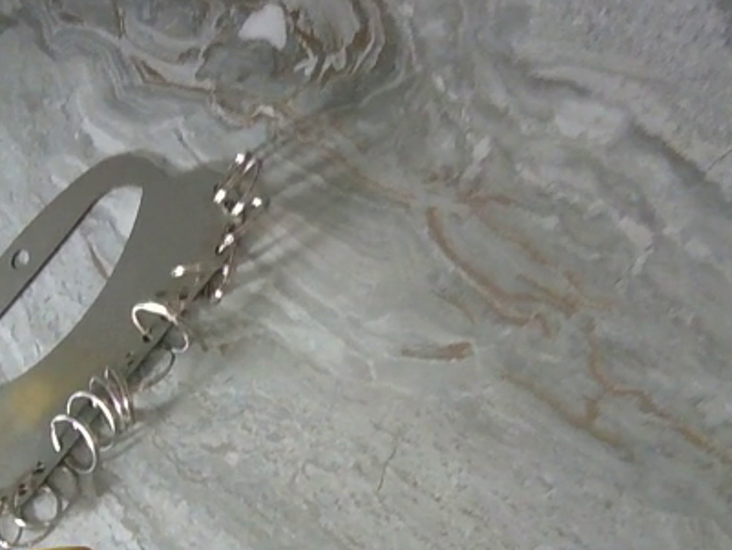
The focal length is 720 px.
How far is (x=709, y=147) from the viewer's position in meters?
0.22

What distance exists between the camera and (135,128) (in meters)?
0.30

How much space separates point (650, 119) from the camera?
0.746 feet

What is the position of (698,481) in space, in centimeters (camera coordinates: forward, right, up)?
(19.4, 9.6, -6.0)

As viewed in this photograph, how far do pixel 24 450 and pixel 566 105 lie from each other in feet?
0.75

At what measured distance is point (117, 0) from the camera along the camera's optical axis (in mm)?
318

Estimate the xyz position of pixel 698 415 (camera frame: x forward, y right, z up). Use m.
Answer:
(0.199, 0.098, -0.041)

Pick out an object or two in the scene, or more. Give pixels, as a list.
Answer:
- keyring (110, 317)

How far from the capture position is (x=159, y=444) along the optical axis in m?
0.26

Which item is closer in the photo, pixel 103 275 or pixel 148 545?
pixel 148 545

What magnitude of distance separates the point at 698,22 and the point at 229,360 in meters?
0.20

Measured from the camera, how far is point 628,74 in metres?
0.23

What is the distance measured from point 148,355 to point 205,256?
0.134 feet

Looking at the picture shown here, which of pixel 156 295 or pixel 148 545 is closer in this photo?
pixel 148 545

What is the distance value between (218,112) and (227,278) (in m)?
0.07

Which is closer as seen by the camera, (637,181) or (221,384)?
(637,181)

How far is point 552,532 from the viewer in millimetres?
204

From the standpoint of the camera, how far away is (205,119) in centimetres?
28.6
